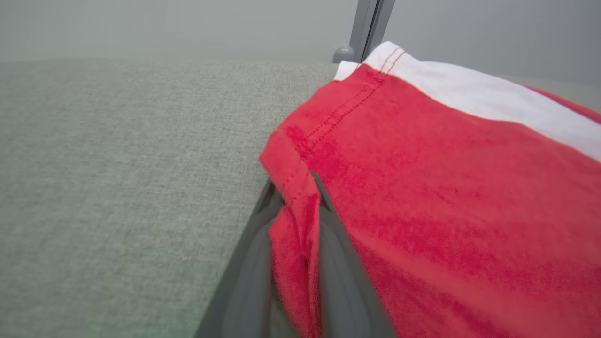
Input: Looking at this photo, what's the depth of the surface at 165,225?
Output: 8.3 cm or so.
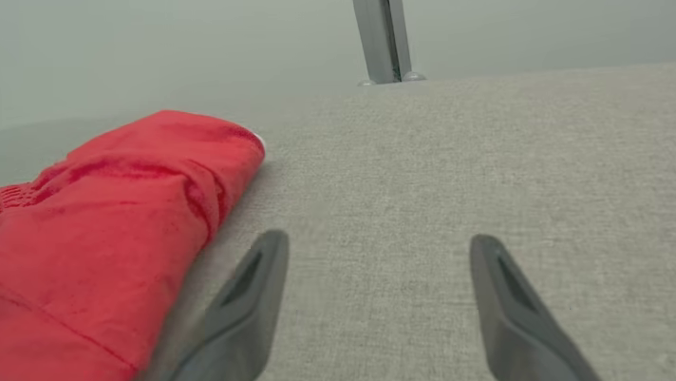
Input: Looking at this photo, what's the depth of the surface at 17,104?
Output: 96.0 cm or so.
